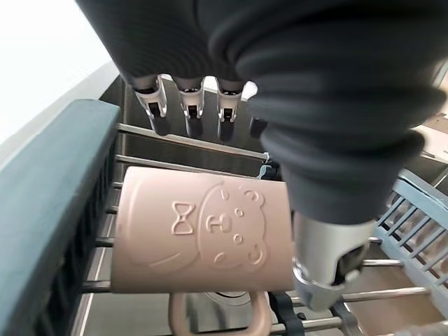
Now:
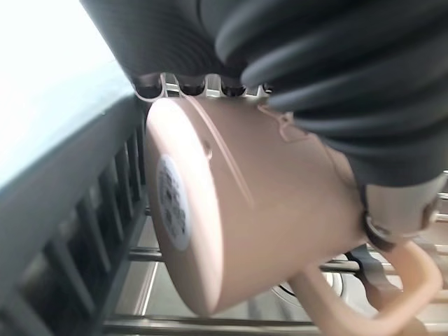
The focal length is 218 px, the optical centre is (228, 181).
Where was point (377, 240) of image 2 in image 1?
on the gripper
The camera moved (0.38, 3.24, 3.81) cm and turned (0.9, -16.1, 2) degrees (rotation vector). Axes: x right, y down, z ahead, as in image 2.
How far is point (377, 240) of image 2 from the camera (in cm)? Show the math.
Same point in image 1: it moves with the camera, so can't triangulate
Depth by eye: about 8.8 cm
